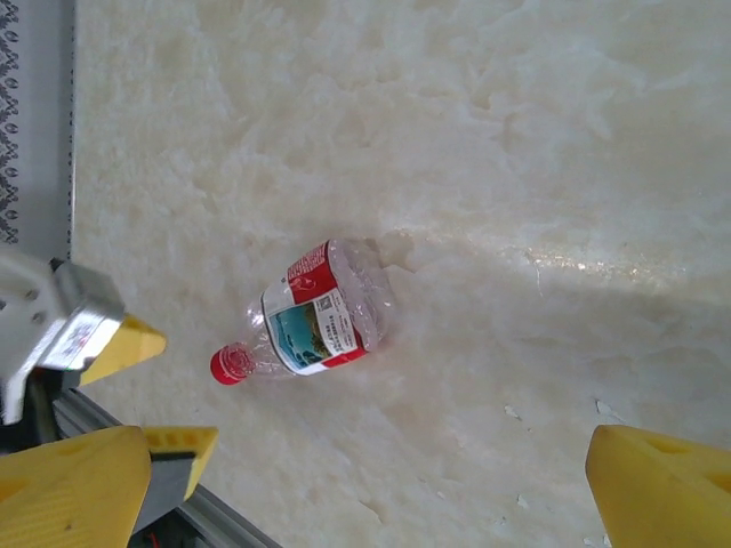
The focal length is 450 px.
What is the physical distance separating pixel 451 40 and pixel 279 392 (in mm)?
297

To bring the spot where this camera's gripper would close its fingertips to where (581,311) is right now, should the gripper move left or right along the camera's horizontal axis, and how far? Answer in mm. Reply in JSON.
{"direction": "right", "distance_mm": 116}

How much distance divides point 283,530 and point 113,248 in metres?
0.383

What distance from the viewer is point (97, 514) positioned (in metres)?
0.077

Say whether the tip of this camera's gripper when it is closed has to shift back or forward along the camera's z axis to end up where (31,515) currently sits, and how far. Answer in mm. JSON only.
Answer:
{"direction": "back", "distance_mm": 31}

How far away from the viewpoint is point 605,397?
0.777 ft

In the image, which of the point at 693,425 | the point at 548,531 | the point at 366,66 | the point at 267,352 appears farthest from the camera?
the point at 267,352

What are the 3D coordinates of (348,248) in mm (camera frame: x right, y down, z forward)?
(-12, -23, 332)

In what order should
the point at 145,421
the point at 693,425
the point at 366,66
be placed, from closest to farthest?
the point at 693,425 < the point at 366,66 < the point at 145,421

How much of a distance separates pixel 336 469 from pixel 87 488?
0.991 feet

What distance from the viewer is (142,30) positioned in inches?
18.95

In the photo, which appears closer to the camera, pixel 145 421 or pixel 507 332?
pixel 507 332

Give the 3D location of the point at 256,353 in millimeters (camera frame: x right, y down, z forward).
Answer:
(-91, 62, 376)

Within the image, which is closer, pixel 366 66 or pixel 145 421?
pixel 366 66

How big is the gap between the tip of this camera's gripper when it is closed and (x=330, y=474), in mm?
290

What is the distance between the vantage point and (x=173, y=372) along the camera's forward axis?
0.483 m

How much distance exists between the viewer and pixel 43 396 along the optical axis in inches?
9.21

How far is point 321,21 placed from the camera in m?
0.335

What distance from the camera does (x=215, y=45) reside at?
0.410m

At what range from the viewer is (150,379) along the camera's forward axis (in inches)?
20.18

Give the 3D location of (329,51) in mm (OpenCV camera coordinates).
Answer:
(-27, -169, 332)

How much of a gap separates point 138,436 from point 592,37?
0.267 metres

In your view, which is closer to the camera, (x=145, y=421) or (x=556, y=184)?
(x=556, y=184)

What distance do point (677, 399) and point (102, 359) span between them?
0.351 meters

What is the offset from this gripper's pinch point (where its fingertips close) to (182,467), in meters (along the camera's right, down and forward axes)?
(-0.098, 0.065, 0.144)

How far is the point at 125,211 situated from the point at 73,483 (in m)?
0.523

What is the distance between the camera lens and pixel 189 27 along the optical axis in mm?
432
